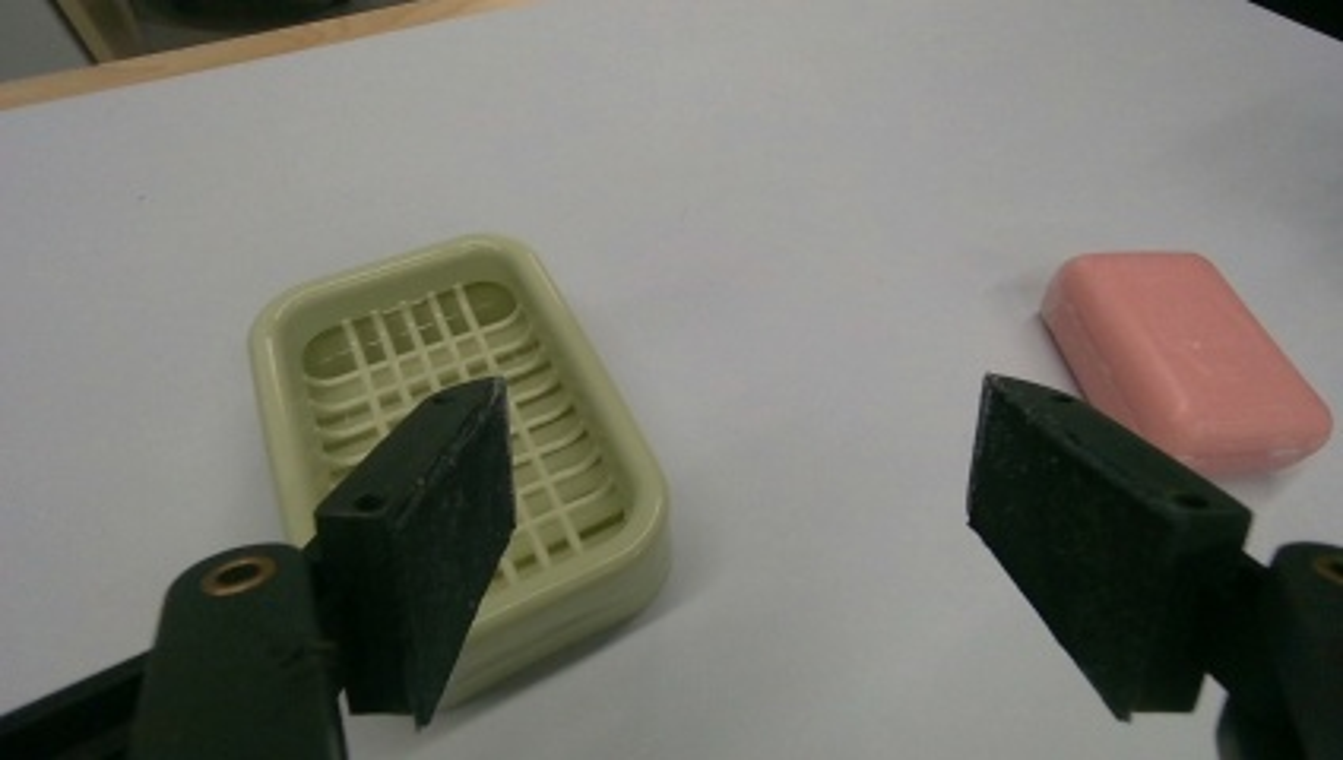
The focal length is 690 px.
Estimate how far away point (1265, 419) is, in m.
0.193
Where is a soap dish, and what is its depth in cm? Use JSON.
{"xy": [555, 435], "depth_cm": 19.4}
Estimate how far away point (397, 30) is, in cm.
35.8
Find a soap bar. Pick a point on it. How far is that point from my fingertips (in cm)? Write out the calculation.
Where the fingertips would meet: pixel (730, 426), depth ≈ 11.4 cm
Soap bar: pixel (1189, 359), depth ≈ 20.3 cm
Ahead = object depth − fingertip depth = 20.3 − 11.4 = 8.9 cm
Right of the fingertips ≈ 14.4 cm
Down from the fingertips ≈ -1.4 cm
Straight-line distance = √(ahead² + right² + down²) = √(8.9² + 14.4² + (-1.4)²) = 17.0 cm
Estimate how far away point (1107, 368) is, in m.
0.211
